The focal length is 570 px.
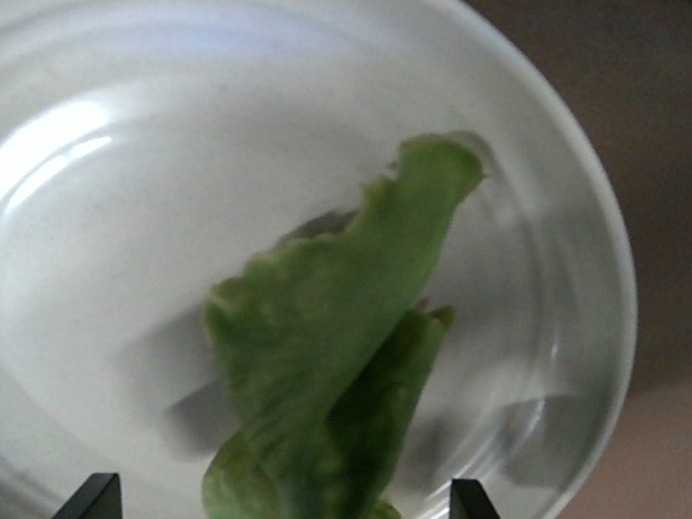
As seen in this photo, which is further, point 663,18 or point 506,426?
point 506,426

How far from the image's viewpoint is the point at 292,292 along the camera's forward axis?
112mm

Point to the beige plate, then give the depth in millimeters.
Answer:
(24,224), 128 millimeters

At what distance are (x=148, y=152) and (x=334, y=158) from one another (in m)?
0.040

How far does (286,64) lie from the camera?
0.365 ft

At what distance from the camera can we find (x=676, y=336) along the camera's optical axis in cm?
15.4

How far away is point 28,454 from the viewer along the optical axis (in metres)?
0.158

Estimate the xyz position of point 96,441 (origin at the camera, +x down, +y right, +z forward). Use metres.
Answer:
(0.053, -0.072, 0.159)

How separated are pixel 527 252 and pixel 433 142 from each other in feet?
0.109

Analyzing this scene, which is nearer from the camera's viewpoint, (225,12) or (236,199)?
(225,12)

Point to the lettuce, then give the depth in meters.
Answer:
(326, 395), 0.113 meters

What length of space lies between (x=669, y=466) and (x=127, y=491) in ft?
0.549

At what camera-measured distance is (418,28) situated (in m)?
0.098

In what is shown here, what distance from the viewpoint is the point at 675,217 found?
0.453ft

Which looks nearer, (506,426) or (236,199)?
(236,199)

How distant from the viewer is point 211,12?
10.5 cm

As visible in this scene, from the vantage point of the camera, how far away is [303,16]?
0.339 feet

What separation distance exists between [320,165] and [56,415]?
0.339ft

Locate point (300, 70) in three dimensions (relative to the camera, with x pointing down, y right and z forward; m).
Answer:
(-0.036, -0.009, 0.112)
